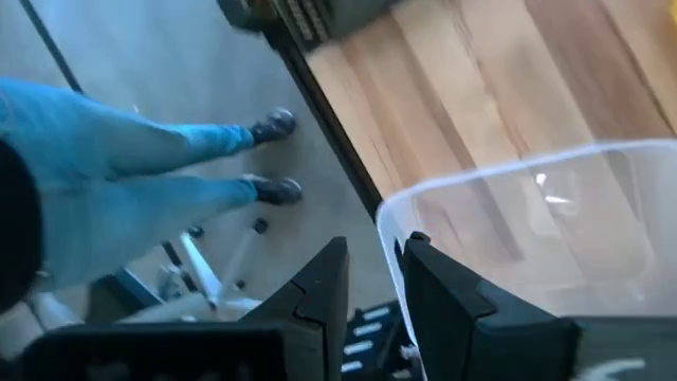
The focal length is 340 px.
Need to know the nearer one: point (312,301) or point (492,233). Point (312,301)
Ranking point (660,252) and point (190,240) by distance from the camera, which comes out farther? Point (190,240)
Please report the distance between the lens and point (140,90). 159.2 cm
